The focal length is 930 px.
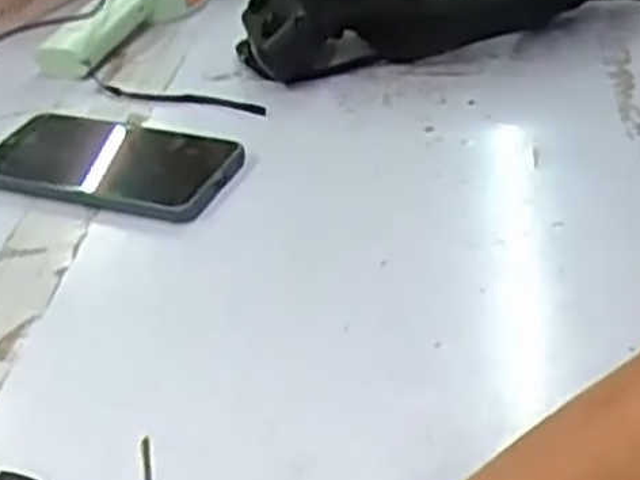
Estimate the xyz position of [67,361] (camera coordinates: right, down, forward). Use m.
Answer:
(-0.119, 0.057, 0.440)

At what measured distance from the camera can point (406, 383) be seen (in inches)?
16.07

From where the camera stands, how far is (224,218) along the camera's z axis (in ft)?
1.666

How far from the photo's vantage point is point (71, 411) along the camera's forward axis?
0.415 meters

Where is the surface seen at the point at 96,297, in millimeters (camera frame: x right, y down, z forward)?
(-113, 29, 472)

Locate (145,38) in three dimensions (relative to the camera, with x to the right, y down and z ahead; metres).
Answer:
(-0.134, -0.155, 0.711)

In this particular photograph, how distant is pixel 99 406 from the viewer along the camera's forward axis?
16.37 inches

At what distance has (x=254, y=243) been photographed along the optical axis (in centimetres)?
49.0

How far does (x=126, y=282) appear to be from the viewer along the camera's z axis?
1.578 feet

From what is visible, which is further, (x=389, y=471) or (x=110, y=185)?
(x=110, y=185)

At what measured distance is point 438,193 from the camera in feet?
1.659

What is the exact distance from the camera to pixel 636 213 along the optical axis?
0.483 metres

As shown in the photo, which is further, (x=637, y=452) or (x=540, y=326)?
(x=540, y=326)

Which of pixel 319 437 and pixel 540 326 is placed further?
pixel 540 326

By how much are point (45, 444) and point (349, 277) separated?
16.3 centimetres

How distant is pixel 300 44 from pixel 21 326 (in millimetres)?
263

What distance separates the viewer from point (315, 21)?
23.82 inches

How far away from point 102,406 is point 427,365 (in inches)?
5.75

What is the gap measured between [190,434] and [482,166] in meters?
0.231

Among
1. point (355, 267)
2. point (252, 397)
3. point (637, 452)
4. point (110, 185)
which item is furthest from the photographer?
point (110, 185)

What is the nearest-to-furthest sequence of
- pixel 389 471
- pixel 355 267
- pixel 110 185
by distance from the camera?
1. pixel 389 471
2. pixel 355 267
3. pixel 110 185

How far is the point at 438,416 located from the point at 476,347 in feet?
0.153

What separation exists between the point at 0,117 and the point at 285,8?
0.701 feet
